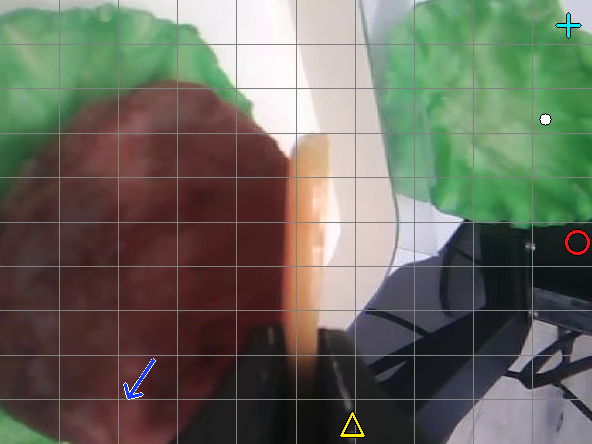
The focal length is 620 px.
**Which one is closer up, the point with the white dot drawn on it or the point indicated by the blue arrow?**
the point indicated by the blue arrow

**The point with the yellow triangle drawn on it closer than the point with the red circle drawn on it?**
yes

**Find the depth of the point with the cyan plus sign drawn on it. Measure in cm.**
approx. 22.9 centimeters

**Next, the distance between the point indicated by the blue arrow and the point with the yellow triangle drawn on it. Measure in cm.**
approx. 7.5 centimeters

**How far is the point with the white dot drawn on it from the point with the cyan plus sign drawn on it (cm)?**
approx. 4.3 centimeters

